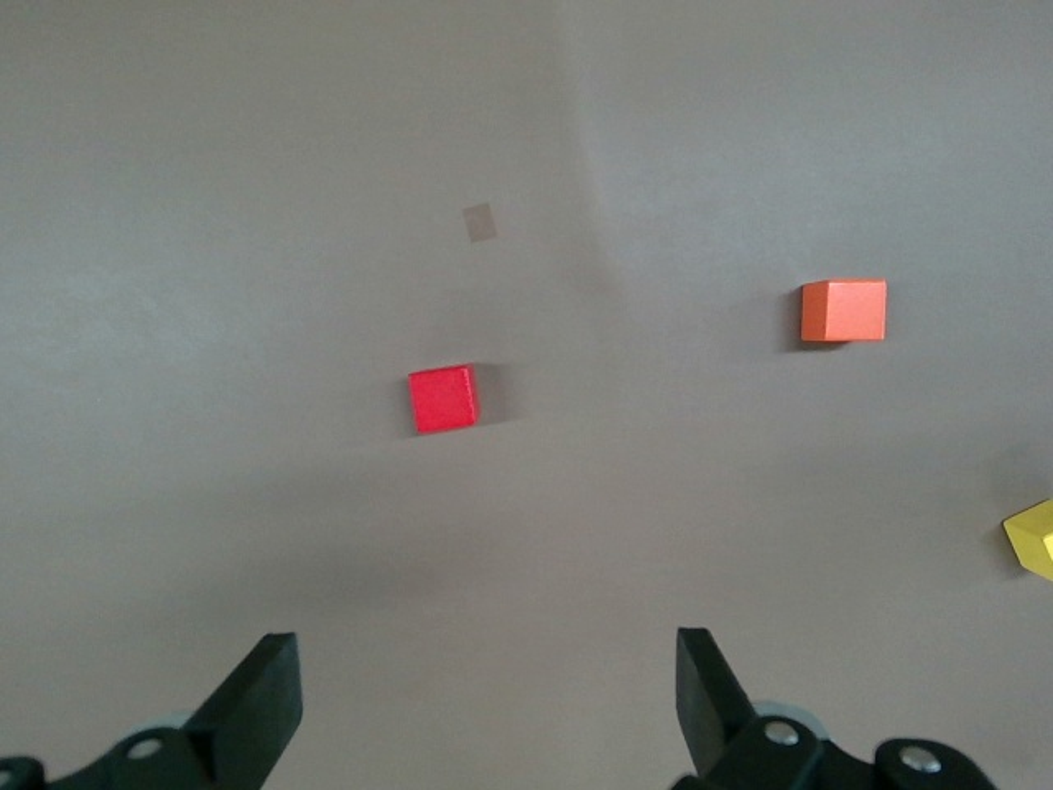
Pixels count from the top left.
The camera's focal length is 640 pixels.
### Looking at a see-through print of this image from behind, is the red block at (x=445, y=399) to the left or right of the orange cube at (x=843, y=311)?
right

### To line the orange cube at (x=843, y=311) up horizontally with the red block at (x=445, y=399) in the image, which way should it not slide, right or left?
right

